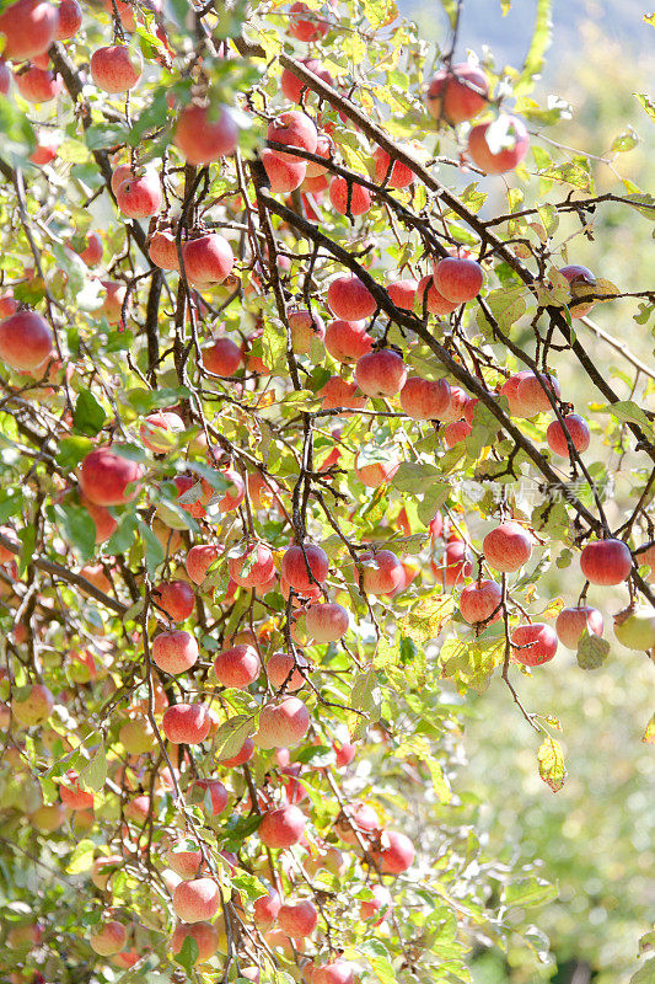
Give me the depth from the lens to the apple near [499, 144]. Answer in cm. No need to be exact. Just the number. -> 177
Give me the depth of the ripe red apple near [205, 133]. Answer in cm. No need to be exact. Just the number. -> 164
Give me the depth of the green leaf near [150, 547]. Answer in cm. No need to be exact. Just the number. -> 182
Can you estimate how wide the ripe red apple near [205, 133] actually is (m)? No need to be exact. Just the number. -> 0.07
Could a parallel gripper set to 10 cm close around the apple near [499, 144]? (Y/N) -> Y.
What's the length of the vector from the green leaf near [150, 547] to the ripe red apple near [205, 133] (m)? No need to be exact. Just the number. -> 0.53
